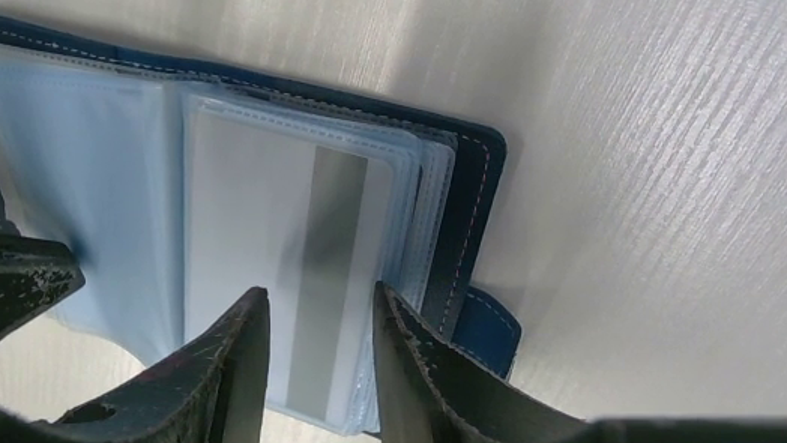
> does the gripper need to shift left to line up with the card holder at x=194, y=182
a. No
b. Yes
b
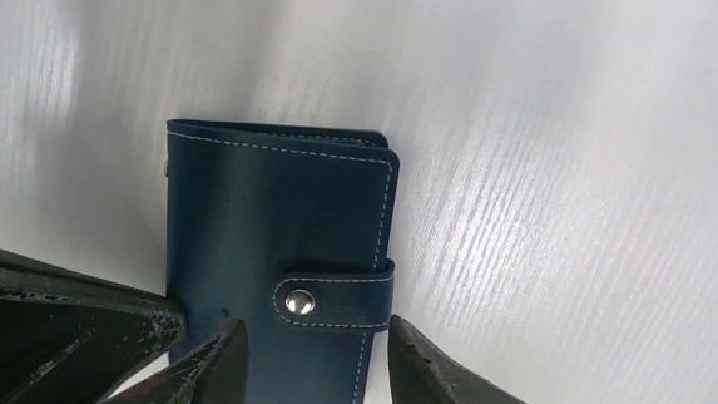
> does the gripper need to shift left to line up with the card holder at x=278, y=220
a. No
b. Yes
b
